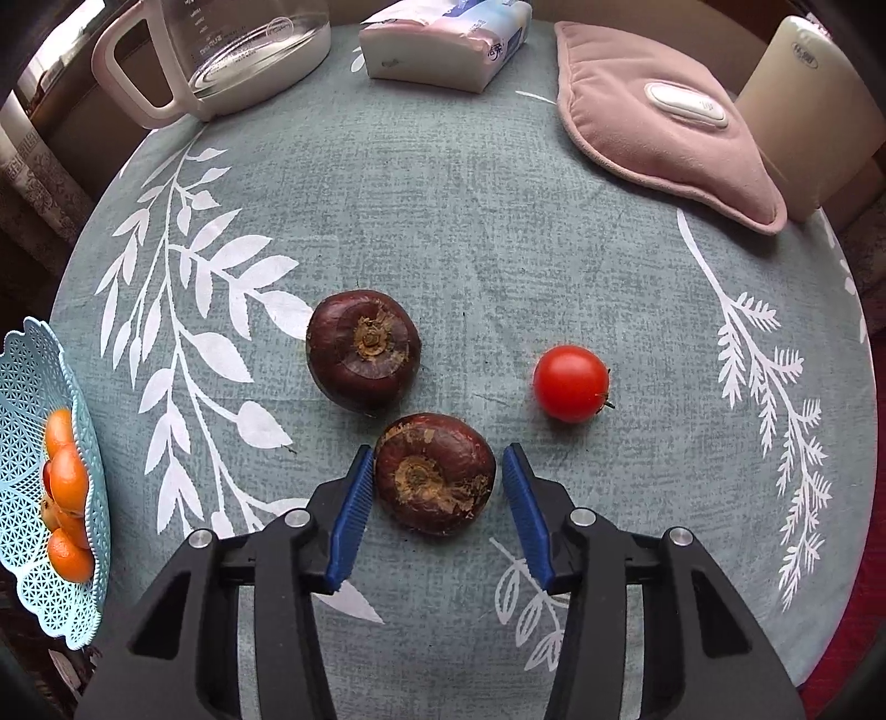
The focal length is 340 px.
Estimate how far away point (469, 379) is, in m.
0.130
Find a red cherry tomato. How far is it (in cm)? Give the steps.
Pixel: (570, 381)
Edge pixels: (554, 417), (587, 350)
Apparent size = sqrt((587 - 554)^2 + (417 - 350)^2) = 75 px
Actual size ≈ 2.6 cm
Distance from the camera = focal length * actual size / apparent size = 340 * 2.6 / 75 = 11.8 cm
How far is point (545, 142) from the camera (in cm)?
15.5
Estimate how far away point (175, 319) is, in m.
0.142
